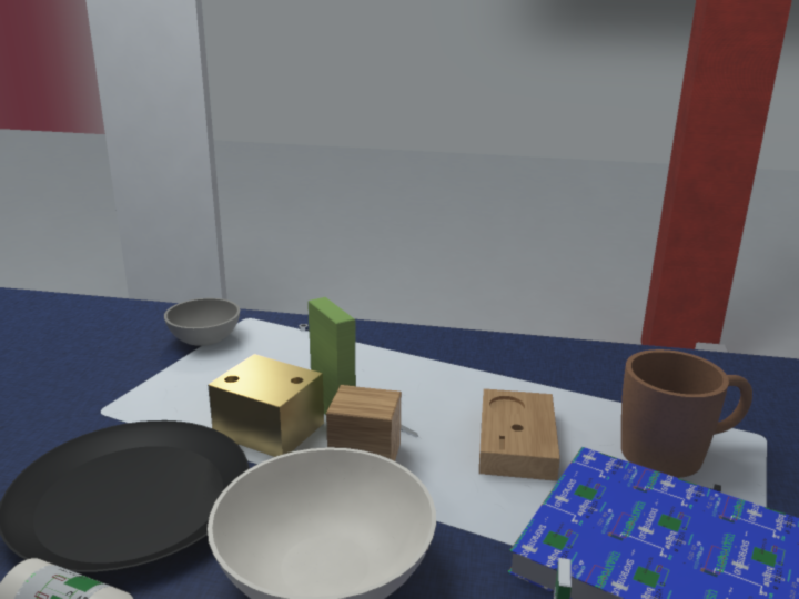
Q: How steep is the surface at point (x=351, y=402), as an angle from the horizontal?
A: about 0°
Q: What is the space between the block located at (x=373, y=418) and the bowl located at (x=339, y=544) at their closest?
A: about 1.5 inches
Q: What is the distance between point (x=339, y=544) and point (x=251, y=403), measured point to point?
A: about 6.1 inches
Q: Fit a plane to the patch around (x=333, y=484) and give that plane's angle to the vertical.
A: about 36°
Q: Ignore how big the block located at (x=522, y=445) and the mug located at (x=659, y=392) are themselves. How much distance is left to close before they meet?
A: about 2.3 inches
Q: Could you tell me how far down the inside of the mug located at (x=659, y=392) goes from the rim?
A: about 3.1 inches
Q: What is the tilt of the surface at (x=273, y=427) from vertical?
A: about 0°
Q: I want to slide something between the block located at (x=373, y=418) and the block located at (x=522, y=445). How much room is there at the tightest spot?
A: about 2.8 inches
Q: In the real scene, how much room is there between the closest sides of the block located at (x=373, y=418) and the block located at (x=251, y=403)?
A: about 1.1 inches
